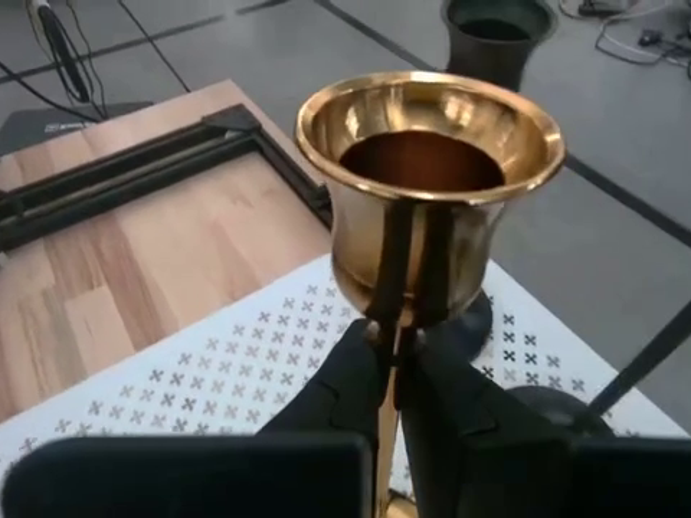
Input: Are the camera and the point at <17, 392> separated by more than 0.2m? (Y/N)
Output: Y
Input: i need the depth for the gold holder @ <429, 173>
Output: Estimated at 0.10m.
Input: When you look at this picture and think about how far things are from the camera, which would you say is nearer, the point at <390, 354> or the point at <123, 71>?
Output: The point at <390, 354> is nearer the lens.
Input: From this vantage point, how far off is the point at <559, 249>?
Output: Around 1.59m.
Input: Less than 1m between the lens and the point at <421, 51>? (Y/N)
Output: N
